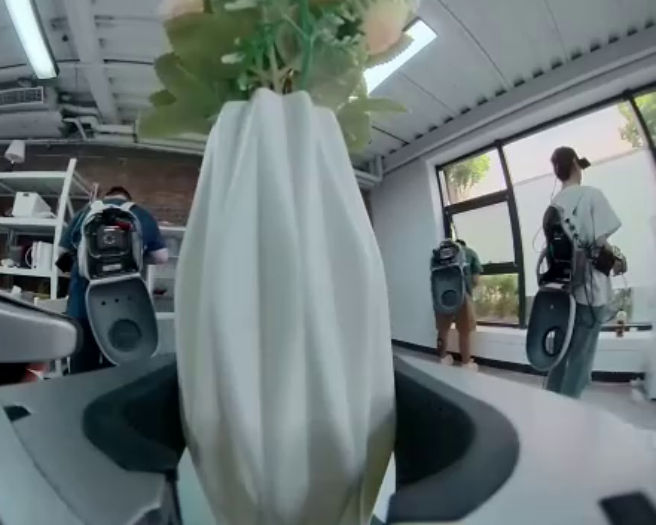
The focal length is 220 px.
Order the point at (445, 153) and the point at (216, 269) by distance to the camera: which is closest? Answer: point at (216, 269)
Point to the white ribbed vase, then give the depth in m. Answer: (284, 321), 0.06 m
